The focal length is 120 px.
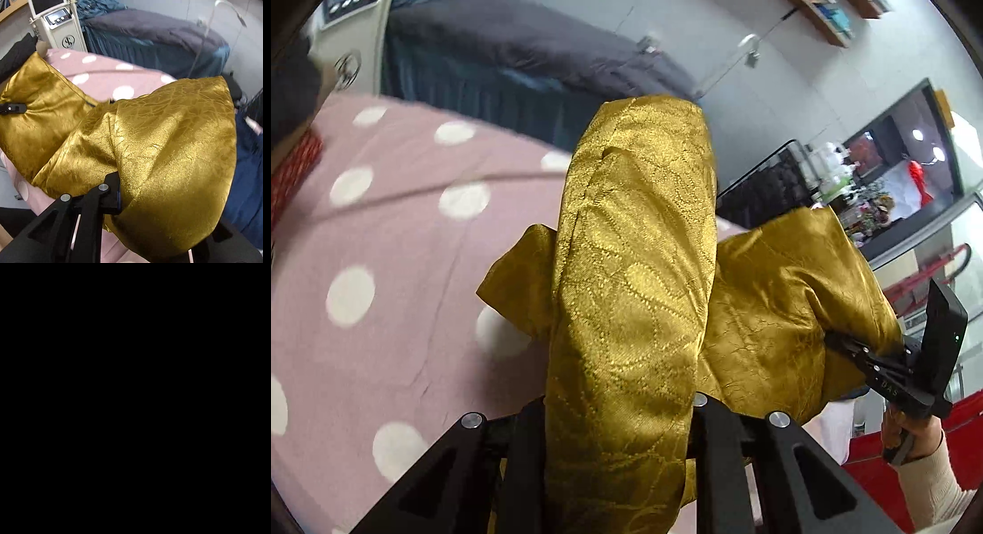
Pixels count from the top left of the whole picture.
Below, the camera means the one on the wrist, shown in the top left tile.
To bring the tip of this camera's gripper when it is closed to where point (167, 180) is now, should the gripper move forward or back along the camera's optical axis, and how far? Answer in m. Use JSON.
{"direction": "back", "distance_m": 0.058}

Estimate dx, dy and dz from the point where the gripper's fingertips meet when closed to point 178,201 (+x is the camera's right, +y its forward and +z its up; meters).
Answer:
(0.029, -0.066, -0.008)

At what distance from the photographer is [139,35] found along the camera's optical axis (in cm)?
72.8

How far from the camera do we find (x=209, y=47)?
19.99 inches

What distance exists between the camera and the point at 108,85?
1.489 feet

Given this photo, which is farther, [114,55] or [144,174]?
[114,55]

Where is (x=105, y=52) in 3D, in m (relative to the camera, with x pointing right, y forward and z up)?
(-0.297, 1.210, 0.909)

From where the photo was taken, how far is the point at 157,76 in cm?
49.0

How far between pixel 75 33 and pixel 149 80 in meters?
0.881

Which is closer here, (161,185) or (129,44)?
(161,185)

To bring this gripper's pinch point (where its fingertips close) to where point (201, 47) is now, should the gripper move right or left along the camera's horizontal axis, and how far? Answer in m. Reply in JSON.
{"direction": "right", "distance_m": 0.409}

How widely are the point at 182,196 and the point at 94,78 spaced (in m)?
0.521

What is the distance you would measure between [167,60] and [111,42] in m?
0.684

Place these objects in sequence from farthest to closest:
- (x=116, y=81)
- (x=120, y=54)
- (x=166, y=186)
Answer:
(x=120, y=54)
(x=116, y=81)
(x=166, y=186)

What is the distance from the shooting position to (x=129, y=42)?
0.851 m

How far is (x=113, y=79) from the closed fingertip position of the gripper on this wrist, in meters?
0.430

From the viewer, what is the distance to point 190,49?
534 millimetres

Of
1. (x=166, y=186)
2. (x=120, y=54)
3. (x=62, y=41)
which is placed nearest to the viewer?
(x=166, y=186)

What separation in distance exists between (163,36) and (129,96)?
0.583m

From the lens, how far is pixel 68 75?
1.608 feet

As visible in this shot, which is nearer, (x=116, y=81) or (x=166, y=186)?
(x=166, y=186)

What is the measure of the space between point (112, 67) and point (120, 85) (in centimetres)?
13.4

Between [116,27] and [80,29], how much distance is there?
1.063ft

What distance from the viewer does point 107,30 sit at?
89.8cm

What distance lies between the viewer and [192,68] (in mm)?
617

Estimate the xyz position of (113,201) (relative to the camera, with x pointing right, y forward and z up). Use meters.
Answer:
(-0.011, 0.065, -0.041)

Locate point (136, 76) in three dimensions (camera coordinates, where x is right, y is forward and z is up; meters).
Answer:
(0.023, 0.483, 0.231)
